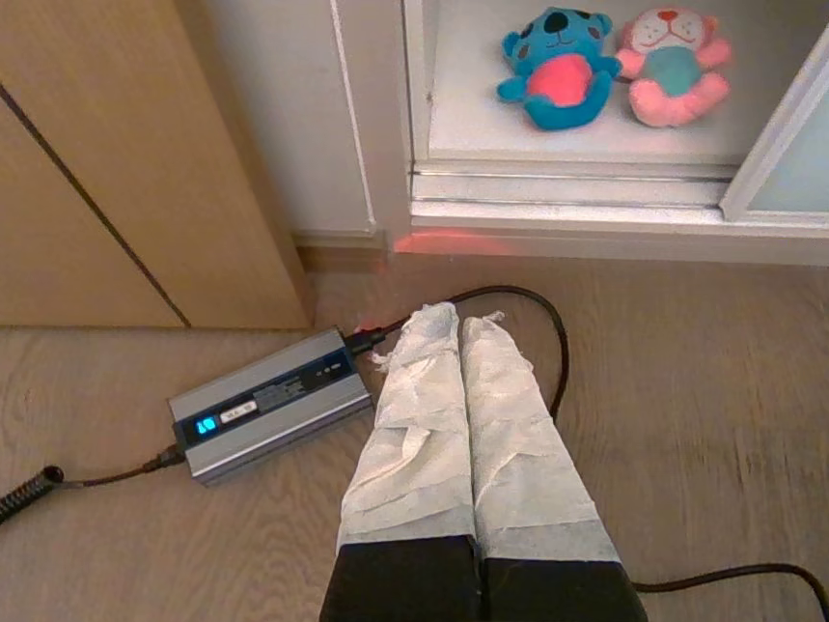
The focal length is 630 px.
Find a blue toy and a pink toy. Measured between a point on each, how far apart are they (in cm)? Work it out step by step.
Blue toy: at (561, 66), depth: about 79.3 cm
Pink toy: at (675, 64), depth: about 79.0 cm
Gap across the image: about 14.4 cm
Depth gap = 79.3 - 79.0 = 0.3 cm
Straight-line distance = sqrt(gap across the image^2 + depth gap^2) = sqrt(14.4^2 + 0.3^2) = 14.4 cm
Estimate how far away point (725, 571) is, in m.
0.672
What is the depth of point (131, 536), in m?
0.753
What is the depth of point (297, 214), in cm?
79.5
